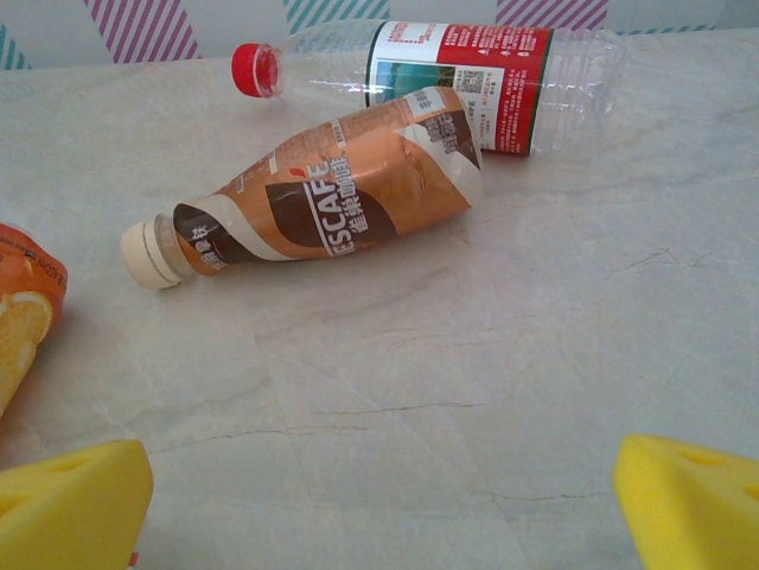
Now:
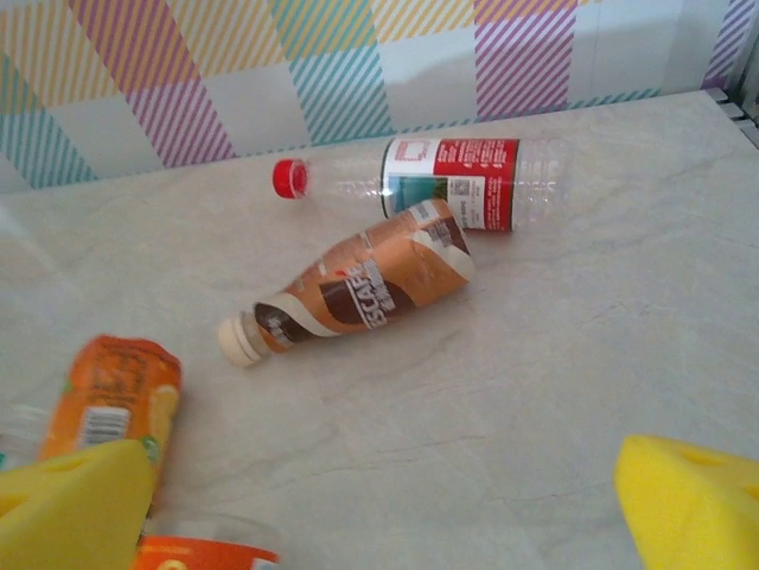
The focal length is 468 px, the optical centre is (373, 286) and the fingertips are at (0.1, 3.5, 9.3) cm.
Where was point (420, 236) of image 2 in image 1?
[415, 133]
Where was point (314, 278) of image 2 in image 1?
[261, 177]
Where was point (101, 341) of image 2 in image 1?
out of view
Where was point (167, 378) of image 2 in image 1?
[35, 283]
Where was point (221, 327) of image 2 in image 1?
[127, 232]
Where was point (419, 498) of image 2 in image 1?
[369, 481]
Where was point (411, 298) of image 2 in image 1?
[391, 219]
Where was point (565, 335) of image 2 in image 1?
[590, 284]
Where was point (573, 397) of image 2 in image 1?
[598, 363]
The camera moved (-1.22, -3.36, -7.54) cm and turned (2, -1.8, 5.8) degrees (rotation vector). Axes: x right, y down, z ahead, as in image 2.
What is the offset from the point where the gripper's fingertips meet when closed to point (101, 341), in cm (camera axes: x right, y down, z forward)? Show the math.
Same point in image 1: out of view, so can't triangulate
Depth by eye ≈ 26.0 cm
Right of the camera ≈ -15.3 cm
Down from the camera ≈ 3.1 cm
Offset = (right, down, depth) − fingertips = (-15.3, 3.1, 26.0) − (0.1, 3.5, 9.3) = (-15.4, -0.4, 16.7) cm
Is that point where the fingertips would close? no
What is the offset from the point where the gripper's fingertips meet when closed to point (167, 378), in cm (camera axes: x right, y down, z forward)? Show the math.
Same point in image 1: (35, 283)
Lens distortion: small
Corrected for the turn = (35, 283) rotated by (-2, 1.8, -5.8) degrees = (59, 332)
Shift in x = 59 − 167 = -108 px
Pixels from centre = 59 − 373 = -314 px
Depth = (focal length × move right − pixels from centre × move ahead) / shift = (468 × (-1.22) − (-314) × (-7.54)) / (-108) = (-570.96 − 2367.56) / (-108) = -2938.52 / (-108) = 27.2 cm
Right of the camera = (x − centre x) × depth / focal length = (167 − 373) × 27.2 / 468 = -12.0 cm
Down from the camera = (y − centre y) × depth / focal length = (378 − 286) × 27.2 / 468 = 5.3 cm
Offset = (right, down, depth) − fingertips = (-12.0, 5.3, 27.2) − (0.1, 3.5, 9.3) = (-12.1, 1.8, 17.9) cm
Is that point where the fingertips would close? no
